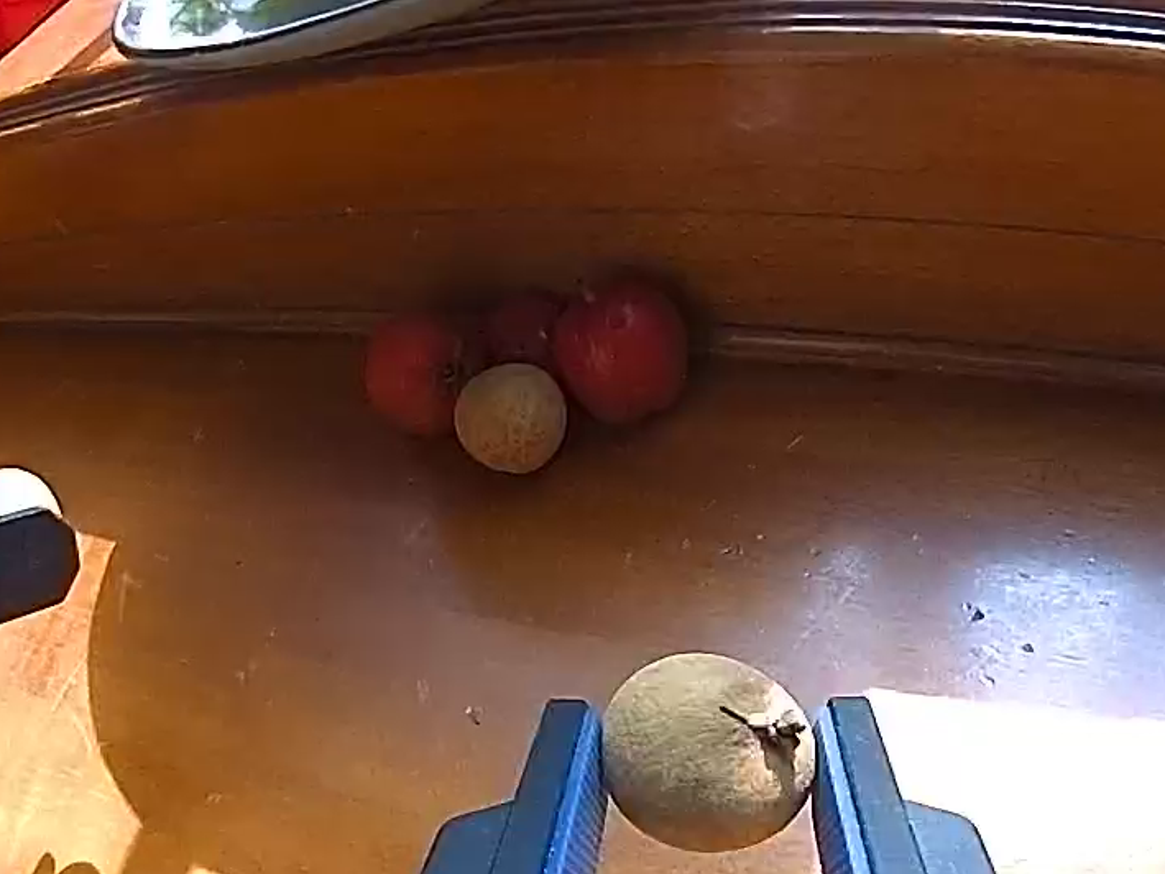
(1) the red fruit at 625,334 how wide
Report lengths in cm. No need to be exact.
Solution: 3 centimetres
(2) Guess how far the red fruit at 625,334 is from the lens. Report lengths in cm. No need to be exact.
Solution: 23 centimetres
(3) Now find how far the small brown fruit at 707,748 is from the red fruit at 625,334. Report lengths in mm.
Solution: 133 millimetres
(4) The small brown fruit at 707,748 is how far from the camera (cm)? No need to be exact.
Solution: 11 centimetres
